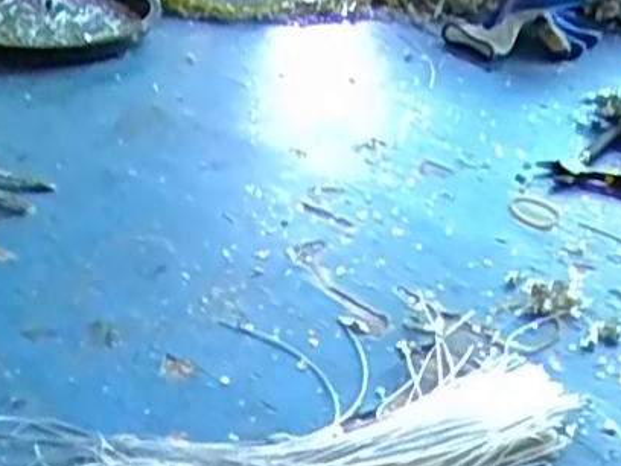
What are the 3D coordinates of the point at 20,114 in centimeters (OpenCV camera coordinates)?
(-22.4, -9.1, 70.8)

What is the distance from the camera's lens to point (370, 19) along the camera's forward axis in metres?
1.029

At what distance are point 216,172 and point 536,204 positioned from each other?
233 millimetres

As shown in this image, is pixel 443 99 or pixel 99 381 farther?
pixel 443 99

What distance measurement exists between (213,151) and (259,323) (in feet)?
0.725

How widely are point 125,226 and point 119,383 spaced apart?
0.514 ft

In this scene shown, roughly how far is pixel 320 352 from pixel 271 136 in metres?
0.282

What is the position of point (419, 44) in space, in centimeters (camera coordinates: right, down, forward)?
(11.4, -19.7, 96.7)

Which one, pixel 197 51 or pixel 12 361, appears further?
pixel 197 51

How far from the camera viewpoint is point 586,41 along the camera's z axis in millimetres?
997

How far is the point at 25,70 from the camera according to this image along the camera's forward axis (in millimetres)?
791

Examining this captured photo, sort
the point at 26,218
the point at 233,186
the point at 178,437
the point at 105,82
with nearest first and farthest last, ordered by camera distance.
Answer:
the point at 178,437, the point at 26,218, the point at 233,186, the point at 105,82

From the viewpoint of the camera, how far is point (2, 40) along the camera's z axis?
0.838 m

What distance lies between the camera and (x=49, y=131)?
692 mm

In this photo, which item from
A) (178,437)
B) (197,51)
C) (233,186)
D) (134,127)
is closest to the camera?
(178,437)

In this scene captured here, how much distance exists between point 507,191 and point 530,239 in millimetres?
73

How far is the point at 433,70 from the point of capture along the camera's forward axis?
0.903 meters

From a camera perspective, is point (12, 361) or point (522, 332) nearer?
point (12, 361)

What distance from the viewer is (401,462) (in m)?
0.405

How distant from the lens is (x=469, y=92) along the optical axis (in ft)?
2.783

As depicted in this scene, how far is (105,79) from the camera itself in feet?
2.606

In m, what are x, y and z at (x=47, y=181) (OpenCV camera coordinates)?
(-0.178, -0.034, 0.619)

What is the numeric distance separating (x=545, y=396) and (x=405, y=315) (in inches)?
3.86
